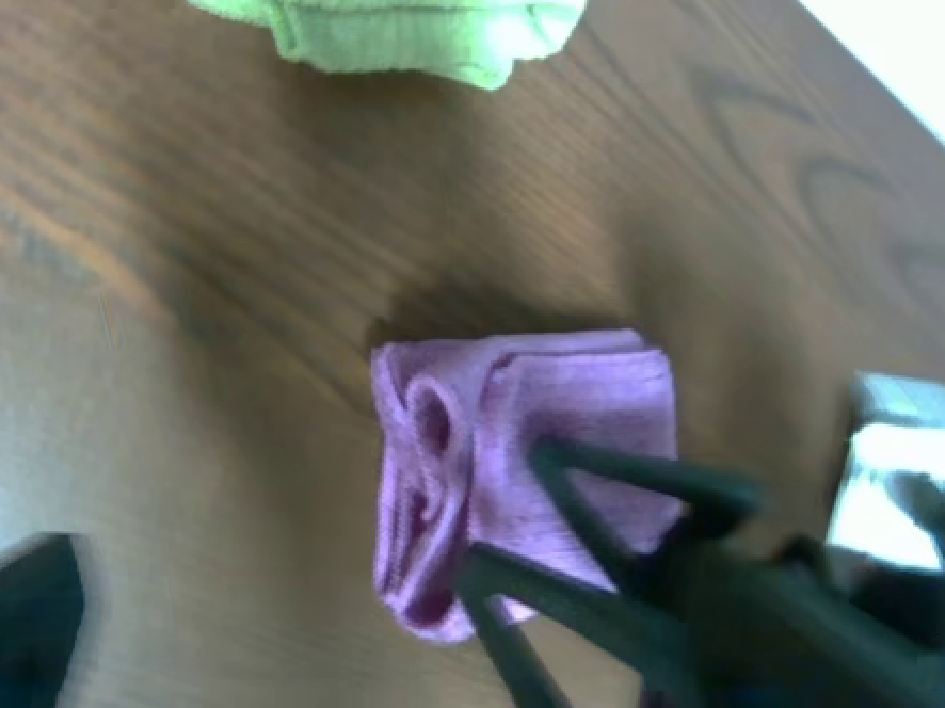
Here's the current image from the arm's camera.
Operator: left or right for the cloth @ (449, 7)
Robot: Right.
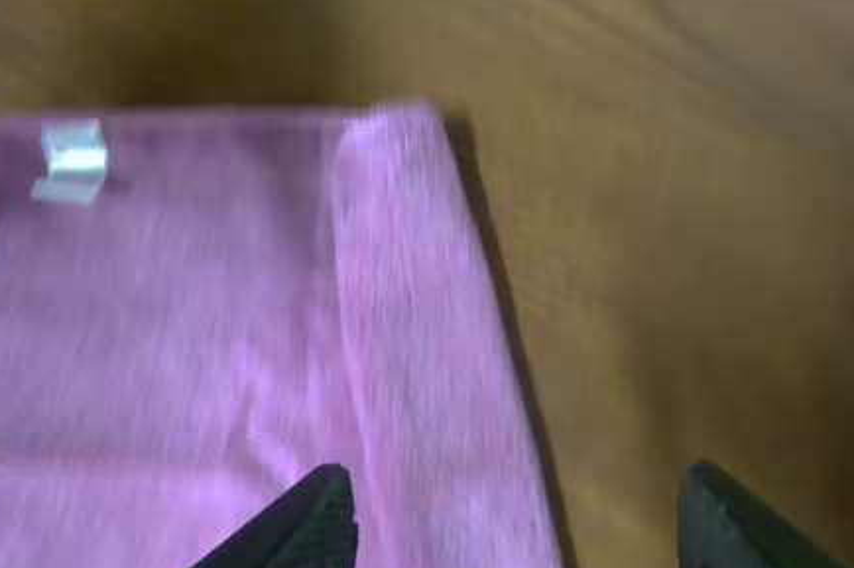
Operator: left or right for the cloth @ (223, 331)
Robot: Left.
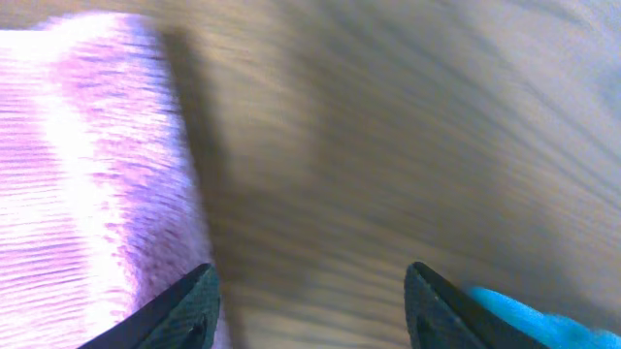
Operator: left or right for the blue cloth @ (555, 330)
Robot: Right.
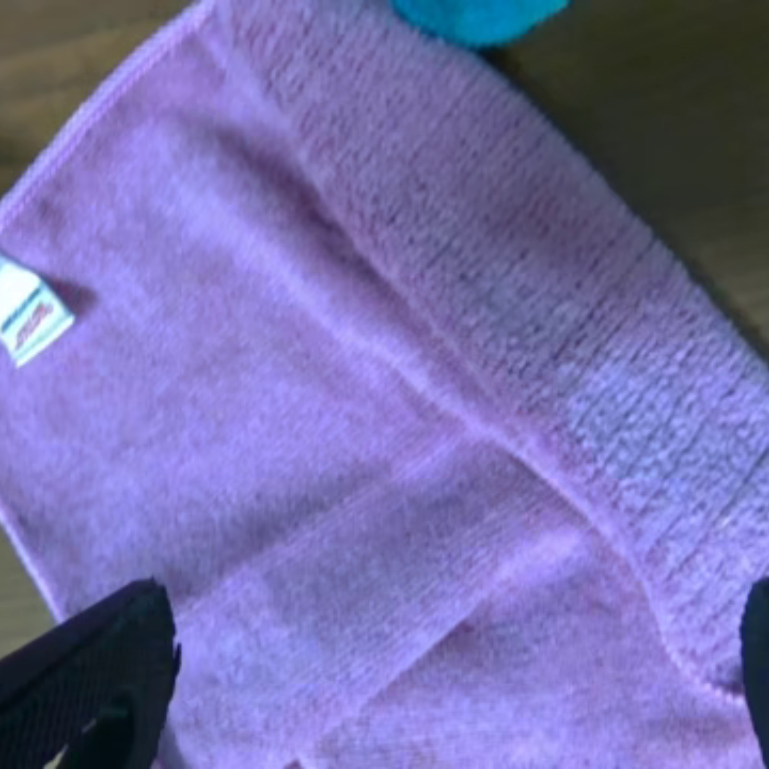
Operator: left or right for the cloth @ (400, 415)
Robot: Left.
